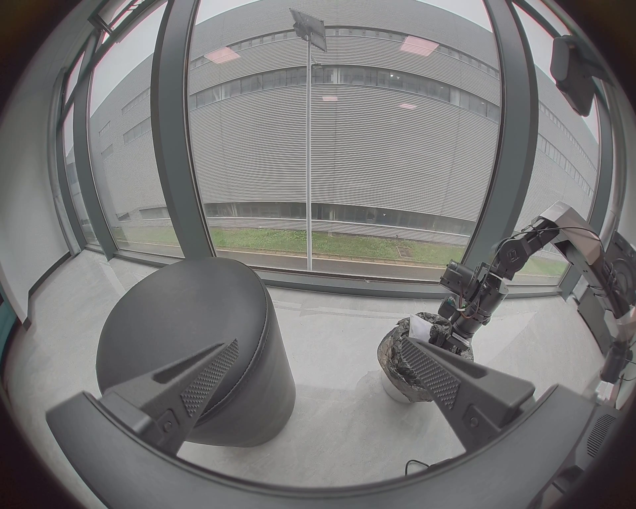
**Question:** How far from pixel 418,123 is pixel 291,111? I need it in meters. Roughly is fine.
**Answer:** approx. 0.49 m

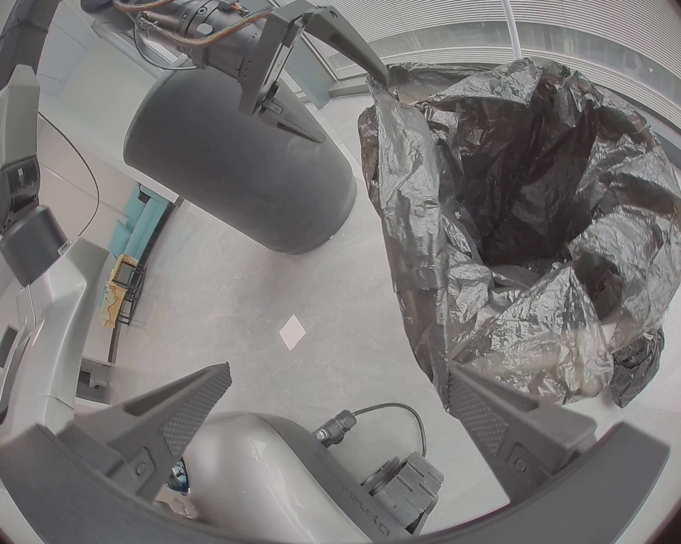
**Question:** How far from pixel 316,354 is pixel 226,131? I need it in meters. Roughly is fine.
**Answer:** approx. 0.42 m

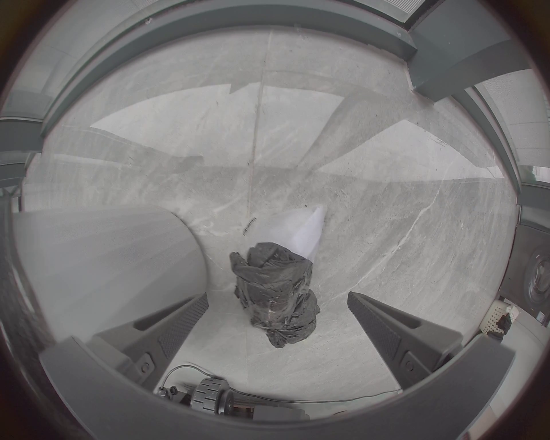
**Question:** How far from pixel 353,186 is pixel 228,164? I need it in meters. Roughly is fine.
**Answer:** approx. 0.14 m

